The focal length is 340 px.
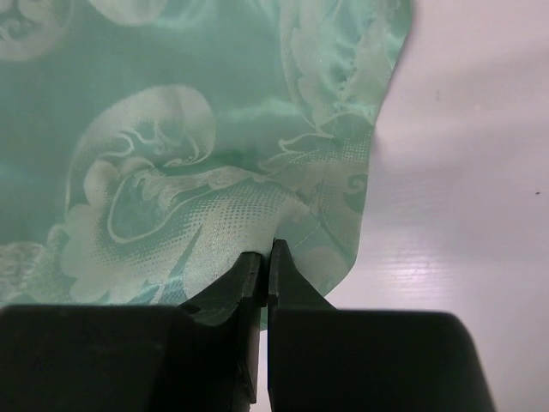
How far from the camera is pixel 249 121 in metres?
0.25

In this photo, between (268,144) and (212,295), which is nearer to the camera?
(212,295)

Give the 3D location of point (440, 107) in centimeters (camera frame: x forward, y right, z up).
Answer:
(24.4, 11.5, 7.0)

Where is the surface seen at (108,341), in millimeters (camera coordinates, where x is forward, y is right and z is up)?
(31, -16, -13)

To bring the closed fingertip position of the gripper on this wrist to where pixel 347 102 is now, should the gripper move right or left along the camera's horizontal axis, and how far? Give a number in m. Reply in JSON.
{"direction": "right", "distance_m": 0.054}

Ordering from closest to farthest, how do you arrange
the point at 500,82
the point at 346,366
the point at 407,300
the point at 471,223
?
the point at 346,366
the point at 500,82
the point at 471,223
the point at 407,300

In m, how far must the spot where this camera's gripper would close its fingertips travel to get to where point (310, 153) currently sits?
0.12

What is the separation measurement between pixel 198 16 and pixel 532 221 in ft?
0.95

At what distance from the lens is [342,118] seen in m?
0.25

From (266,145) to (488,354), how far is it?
254 mm

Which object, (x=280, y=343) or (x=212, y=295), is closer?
(x=280, y=343)

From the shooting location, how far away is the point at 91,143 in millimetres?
243

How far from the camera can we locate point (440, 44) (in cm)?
23.4

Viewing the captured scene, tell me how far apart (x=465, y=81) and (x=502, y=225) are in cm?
11.2

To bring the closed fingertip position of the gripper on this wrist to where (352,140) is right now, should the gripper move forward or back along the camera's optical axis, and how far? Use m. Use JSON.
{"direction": "forward", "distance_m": 0.102}

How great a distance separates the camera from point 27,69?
0.24m

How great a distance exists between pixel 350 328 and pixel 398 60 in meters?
0.25

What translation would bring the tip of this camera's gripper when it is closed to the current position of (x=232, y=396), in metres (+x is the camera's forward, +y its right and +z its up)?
(-0.081, -0.004, -0.020)

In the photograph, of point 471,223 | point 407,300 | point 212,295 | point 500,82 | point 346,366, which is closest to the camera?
point 346,366

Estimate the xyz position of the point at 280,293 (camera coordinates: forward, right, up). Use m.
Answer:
(0.086, 0.000, -0.023)

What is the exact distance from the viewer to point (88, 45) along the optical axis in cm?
24.6

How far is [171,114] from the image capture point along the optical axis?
250 millimetres

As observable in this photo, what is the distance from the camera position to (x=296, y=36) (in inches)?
9.31

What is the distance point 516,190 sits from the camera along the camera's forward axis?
0.25m

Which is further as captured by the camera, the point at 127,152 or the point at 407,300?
the point at 407,300

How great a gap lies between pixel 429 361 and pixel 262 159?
0.22 meters
